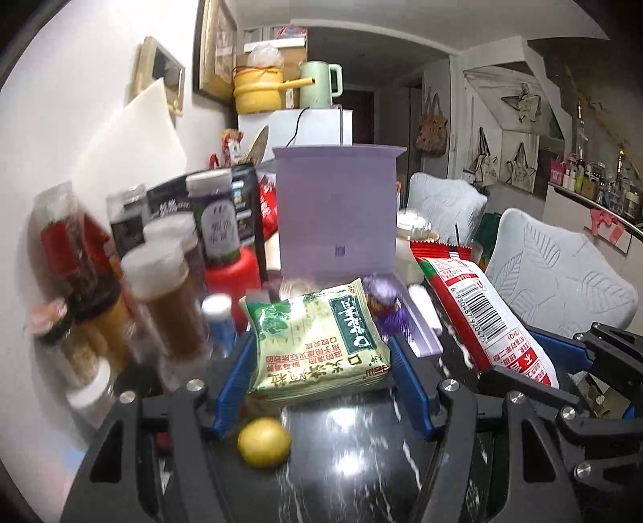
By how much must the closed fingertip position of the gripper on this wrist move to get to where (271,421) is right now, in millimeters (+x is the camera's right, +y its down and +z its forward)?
(-53, 127, 98)

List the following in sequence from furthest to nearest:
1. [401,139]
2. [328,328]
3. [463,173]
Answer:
[401,139] → [463,173] → [328,328]

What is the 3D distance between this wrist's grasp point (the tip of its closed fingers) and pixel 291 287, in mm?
278

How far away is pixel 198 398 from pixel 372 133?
4.225m

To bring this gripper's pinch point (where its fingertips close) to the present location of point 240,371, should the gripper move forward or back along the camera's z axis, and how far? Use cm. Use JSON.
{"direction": "back", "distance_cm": 4.2}

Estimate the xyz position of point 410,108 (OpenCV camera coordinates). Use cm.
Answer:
(119.1, -215.2, 258.3)

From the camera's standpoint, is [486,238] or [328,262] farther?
[486,238]

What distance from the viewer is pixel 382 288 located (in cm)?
39.8

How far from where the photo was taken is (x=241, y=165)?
395 millimetres

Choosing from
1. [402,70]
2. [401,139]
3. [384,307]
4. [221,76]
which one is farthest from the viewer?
[401,139]

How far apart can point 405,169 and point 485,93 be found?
66.64 inches

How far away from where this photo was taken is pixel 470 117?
152.0 cm

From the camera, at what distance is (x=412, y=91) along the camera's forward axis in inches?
95.69

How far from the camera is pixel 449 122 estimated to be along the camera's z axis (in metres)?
1.621

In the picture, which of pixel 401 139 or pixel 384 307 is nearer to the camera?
pixel 384 307

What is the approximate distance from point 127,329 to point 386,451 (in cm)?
34.9

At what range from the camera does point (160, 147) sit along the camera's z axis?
0.390 meters

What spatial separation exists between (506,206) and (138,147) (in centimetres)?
272.1

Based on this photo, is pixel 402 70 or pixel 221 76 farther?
pixel 402 70

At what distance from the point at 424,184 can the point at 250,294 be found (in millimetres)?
881

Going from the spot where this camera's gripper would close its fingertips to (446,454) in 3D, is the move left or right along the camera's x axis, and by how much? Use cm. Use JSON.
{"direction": "right", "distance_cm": 3.3}

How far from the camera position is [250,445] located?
0.197 meters

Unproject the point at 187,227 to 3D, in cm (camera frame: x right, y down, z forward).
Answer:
(-13.4, -4.4, 22.2)

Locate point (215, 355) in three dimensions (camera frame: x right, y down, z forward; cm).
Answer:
(-10.7, 8.5, 22.7)

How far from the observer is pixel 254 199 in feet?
1.379

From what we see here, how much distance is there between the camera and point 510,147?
5.469 ft

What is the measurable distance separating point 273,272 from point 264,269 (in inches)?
0.77
